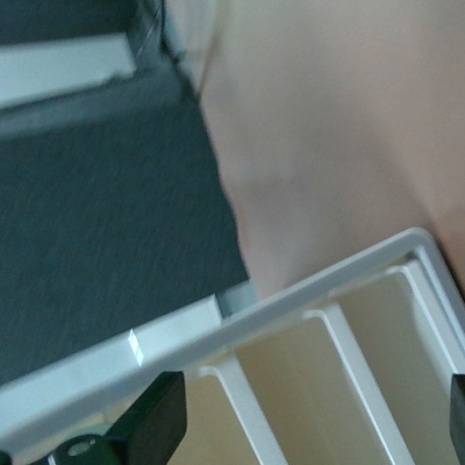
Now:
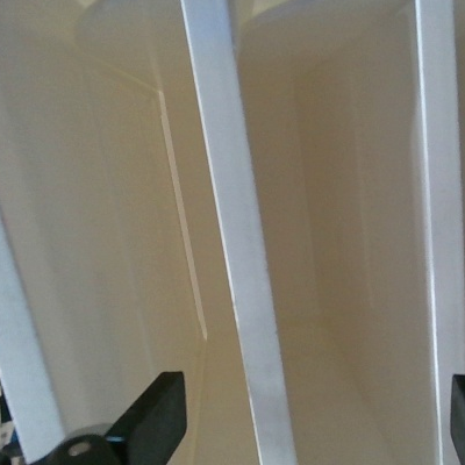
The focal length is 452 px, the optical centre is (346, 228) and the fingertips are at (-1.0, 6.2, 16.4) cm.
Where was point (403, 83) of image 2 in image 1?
[331, 355]
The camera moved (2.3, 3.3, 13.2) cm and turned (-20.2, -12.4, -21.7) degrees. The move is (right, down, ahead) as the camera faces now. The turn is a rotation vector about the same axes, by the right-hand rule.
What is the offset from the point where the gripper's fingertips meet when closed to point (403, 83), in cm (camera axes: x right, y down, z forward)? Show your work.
Same point in image 1: (331, 355)
Lens distortion: small
Without the rotation = (331, 355) rotated by (20.2, 12.4, 21.7) degrees = (412, 200)
Parallax in y = 200 − 83 = 117 px
Pixels from centre = 200 − 228 = -28 px
Depth = (focal length × move down − pixels from centre × move ahead) / parallax = (452 × 3.3 − (-28) × 13.2) / 117 = (1491.6 − (-369.6)) / 117 = 1861.2 / 117 = 15.9 cm
Right of the camera = (x − centre x) × depth / focal length = (403 − 346) × 15.9 / 452 = 2.0 cm
Down from the camera = (y − centre y) × depth / focal length = (83 − 228) × 15.9 / 452 = -5.1 cm
Offset = (right, down, depth) − fingertips = (2.0, -5.1, 15.9) − (-1.0, 6.2, 16.4) = (3.0, -11.3, -0.5) cm
Between the fingers? no
